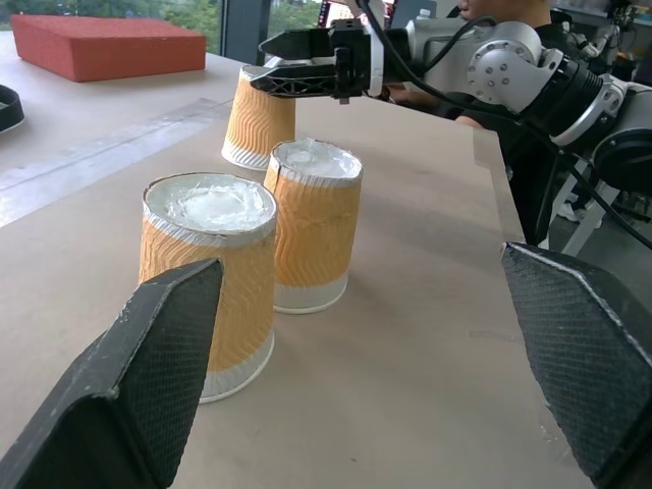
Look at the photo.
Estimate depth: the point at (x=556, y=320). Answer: 7.7cm
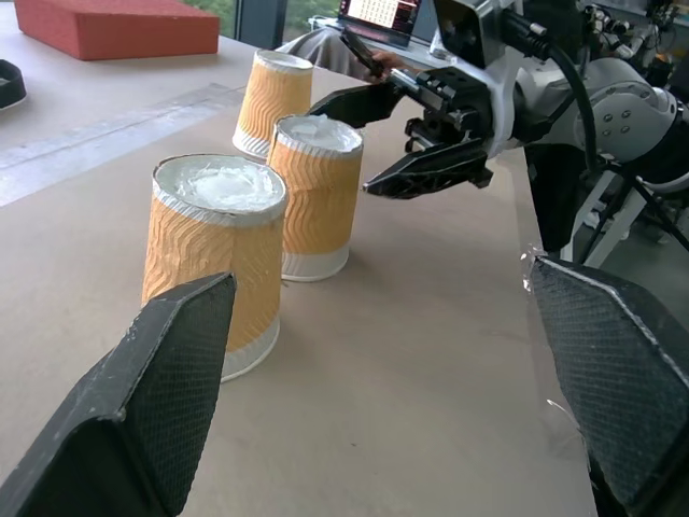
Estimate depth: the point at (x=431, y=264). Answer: 31.5cm
